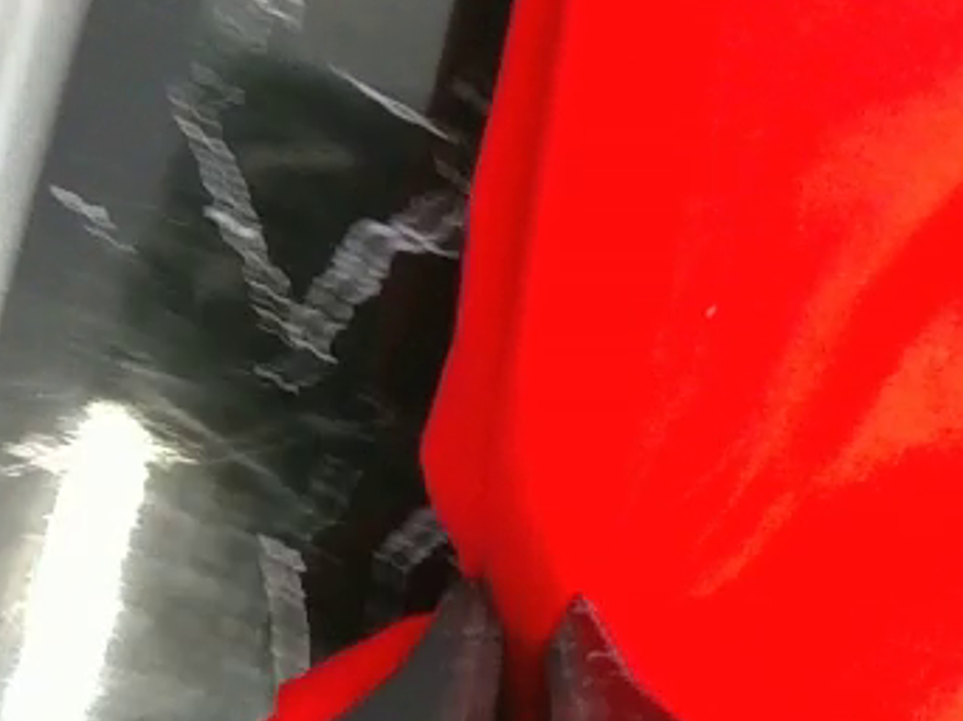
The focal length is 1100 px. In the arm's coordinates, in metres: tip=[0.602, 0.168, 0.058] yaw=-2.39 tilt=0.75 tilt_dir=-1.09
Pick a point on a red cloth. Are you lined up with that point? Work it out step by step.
Red cloth: pixel (947, 350)
Going straight down, the gripper lands at: (528, 617)
Offset right in the image ≈ 0.075 m
Offset up in the image ≈ 0.035 m
Image right, in the arm's axes = (cos(yaw), sin(yaw)) = (cos(-2.39), sin(-2.39)) = (-0.731, -0.683)
Image up, in the arm's axes = (-sin(yaw), cos(yaw)) = (0.683, -0.731)
Move = offset right × image right + offset up × image up = 0.075 × (-0.731, -0.683) + 0.035 × (0.683, -0.731) = (-0.031, -0.077) m
Goal = tip + move = (0.602, 0.168) + (-0.031, -0.077) = (0.571, 0.091) m
Distance to move = √((-0.031)² + (-0.077)²) = 0.083 m
Lined up (within 0.02 m)? 0.083 ≥ 0.02, so no
